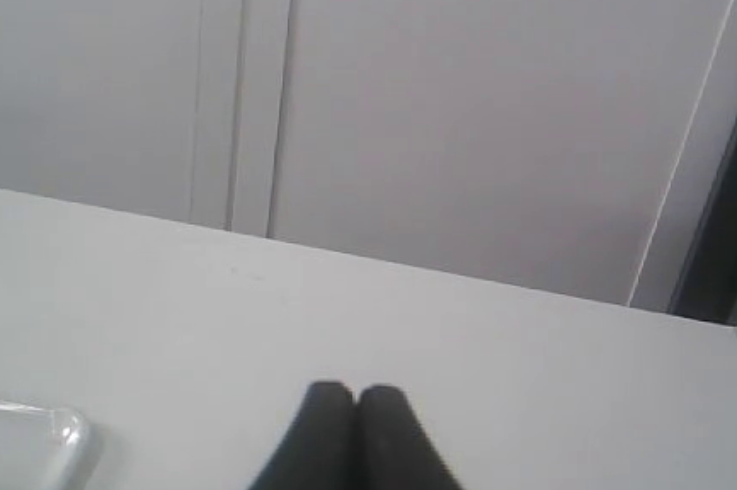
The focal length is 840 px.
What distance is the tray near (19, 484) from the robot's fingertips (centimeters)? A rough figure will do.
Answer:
approximately 44 cm
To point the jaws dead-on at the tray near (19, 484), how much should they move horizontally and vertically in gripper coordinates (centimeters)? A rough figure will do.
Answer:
left: 19 cm, down: 24 cm
